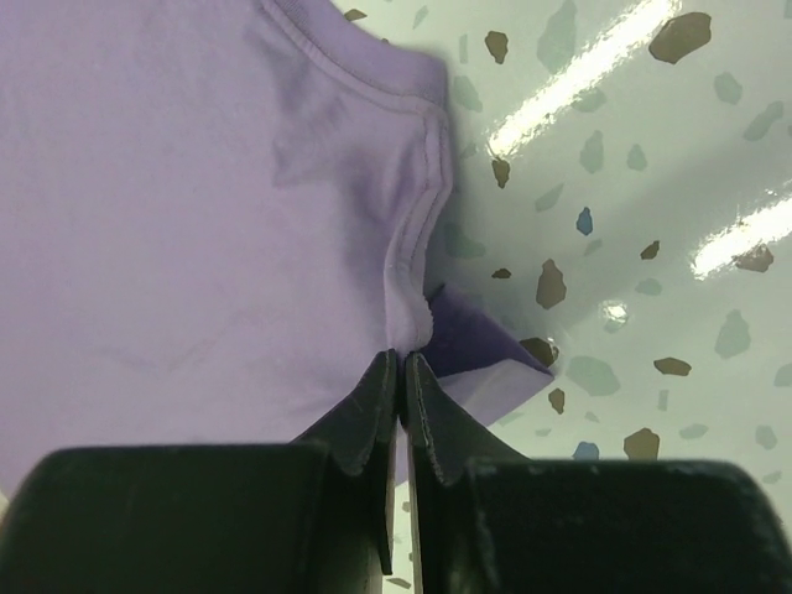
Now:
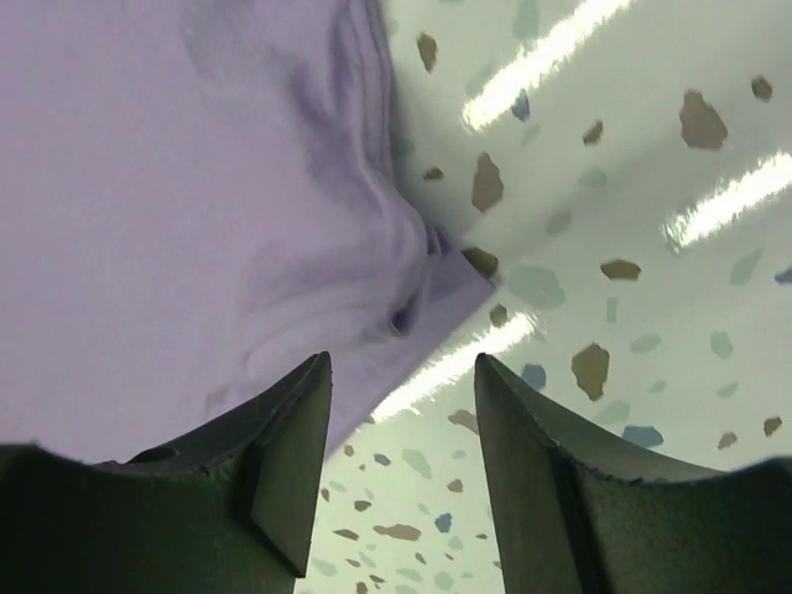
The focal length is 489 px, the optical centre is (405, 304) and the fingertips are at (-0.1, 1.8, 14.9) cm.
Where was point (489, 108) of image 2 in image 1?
[555, 222]
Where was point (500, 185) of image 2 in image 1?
[563, 287]
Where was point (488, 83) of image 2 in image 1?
[556, 202]
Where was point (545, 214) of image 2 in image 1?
[603, 315]
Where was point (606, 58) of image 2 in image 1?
[665, 190]
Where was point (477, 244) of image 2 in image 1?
[539, 335]
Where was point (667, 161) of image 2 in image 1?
[717, 278]
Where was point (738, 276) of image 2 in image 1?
[781, 379]
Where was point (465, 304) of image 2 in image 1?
[525, 386]
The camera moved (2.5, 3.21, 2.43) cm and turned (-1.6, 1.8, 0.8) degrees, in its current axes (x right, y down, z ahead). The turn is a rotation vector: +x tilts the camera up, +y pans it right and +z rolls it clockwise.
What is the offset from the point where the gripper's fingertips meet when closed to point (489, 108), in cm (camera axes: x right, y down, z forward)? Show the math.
In image 1: (555, 222)
Lens distortion: small
With the camera's turn undone = (555, 222) rotated by (1.6, -1.8, -0.8) degrees = (538, 207)
Parallax in y = 207 - 108 = 99 px
Pixels from centre = 207 - 304 = -97 px
Depth = (focal length * move down - pixels from centre * move ahead) / parallax = (489 * 3.21 - (-97) * 2.43) / 99 = (1569.69 - (-235.71)) / 99 = 1805.4 / 99 = 18.2 cm
Right of the camera = (x - centre x) * depth / focal length = (489 - 405) * 18.2 / 489 = 3.1 cm
Down from the camera = (y - centre y) * depth / focal length = (108 - 304) * 18.2 / 489 = -7.3 cm
Offset = (right, down, depth) - fingertips = (3.1, -7.3, 18.2) - (-0.1, 1.8, 14.9) = (3.2, -9.1, 3.3) cm
Between the fingers? no
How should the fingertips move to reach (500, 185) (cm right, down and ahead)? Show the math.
In image 1: (563, 287)
Lens distortion: small
With the camera's turn undone = (563, 287) rotated by (1.6, -1.8, -0.8) degrees = (546, 271)
Parallax in y = 271 - 185 = 86 px
Pixels from centre = 271 - 304 = -33 px
Depth = (focal length * move down - pixels from centre * move ahead) / parallax = (489 * 3.21 - (-33) * 2.43) / 86 = (1569.69 - (-80.19)) / 86 = 1649.88 / 86 = 19.2 cm
Right of the camera = (x - centre x) * depth / focal length = (500 - 405) * 19.2 / 489 = 3.7 cm
Down from the camera = (y - centre y) * depth / focal length = (185 - 304) * 19.2 / 489 = -4.7 cm
Offset = (right, down, depth) - fingertips = (3.7, -4.7, 19.2) - (-0.1, 1.8, 14.9) = (3.8, -6.5, 4.3) cm
Between the fingers? no
